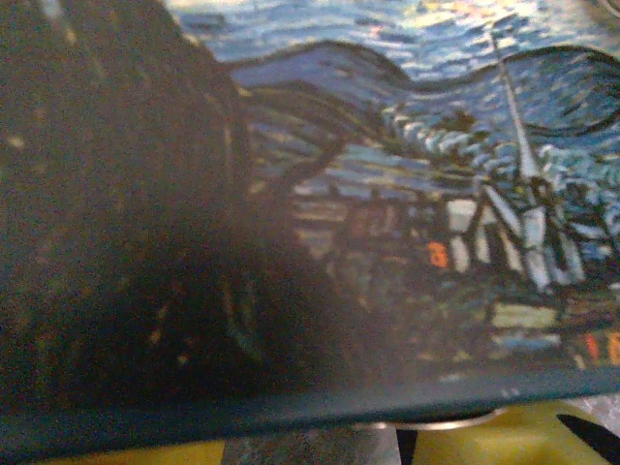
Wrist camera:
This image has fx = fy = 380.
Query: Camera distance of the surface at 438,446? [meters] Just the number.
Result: 0.060
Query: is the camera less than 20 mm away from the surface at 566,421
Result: Nope
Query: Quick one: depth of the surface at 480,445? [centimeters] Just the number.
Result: 5.6
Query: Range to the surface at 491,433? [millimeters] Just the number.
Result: 59
